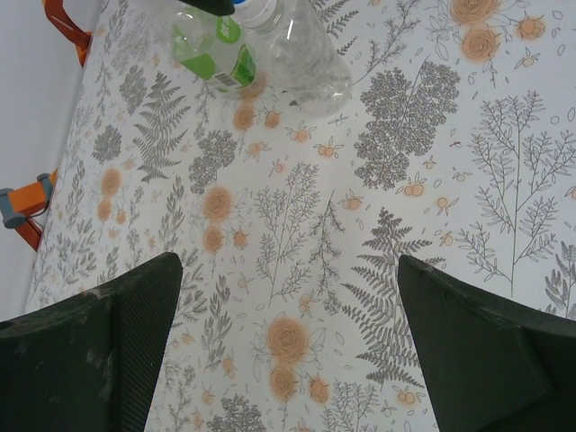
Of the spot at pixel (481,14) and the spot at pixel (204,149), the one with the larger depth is the spot at pixel (204,149).
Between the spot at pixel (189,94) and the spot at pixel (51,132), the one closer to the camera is the spot at pixel (189,94).
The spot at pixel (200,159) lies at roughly 0.438 metres from the camera.
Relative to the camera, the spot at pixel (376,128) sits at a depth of 0.346 metres.
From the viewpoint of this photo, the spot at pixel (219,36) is 0.332 metres away.
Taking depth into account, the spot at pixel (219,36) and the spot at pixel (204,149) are 0.142 metres apart.
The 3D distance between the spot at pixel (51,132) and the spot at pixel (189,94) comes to 0.295 metres.
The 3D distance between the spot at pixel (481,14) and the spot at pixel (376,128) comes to 0.134 metres.
